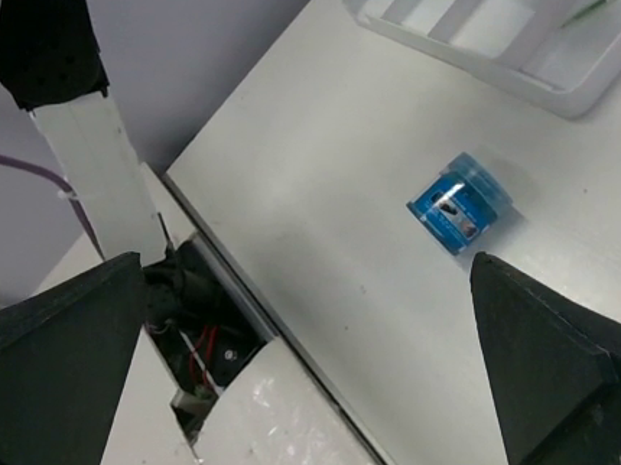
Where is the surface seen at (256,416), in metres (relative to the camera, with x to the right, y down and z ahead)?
(-0.052, 0.179, 0.567)

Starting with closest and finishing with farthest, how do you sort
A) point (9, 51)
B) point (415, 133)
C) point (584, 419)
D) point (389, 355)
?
point (584, 419) → point (9, 51) → point (389, 355) → point (415, 133)

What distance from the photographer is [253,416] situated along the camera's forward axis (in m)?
0.569

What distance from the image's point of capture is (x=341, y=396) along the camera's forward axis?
0.531 metres

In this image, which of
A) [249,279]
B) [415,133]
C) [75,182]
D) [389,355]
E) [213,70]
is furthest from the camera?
[213,70]

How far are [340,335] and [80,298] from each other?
45.8cm

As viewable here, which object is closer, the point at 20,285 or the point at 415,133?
the point at 415,133

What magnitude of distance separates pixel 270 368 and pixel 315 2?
0.511 meters

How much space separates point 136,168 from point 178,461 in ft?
1.067

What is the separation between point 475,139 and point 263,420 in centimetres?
34.5

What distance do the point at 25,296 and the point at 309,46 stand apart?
56.5 cm

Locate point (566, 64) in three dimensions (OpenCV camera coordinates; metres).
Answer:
(0.246, -0.161, 0.525)

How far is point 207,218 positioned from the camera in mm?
733

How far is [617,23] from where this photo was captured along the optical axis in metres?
0.510

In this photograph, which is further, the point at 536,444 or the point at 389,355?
the point at 389,355

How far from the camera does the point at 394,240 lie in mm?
562

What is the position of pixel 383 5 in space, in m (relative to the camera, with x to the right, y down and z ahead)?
(0.093, -0.291, 0.704)

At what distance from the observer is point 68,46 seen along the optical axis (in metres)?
0.351

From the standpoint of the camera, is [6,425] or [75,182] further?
[75,182]

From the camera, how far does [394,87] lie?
0.641 meters

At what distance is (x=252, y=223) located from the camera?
0.685 m

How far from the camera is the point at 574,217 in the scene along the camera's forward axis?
47.1 centimetres
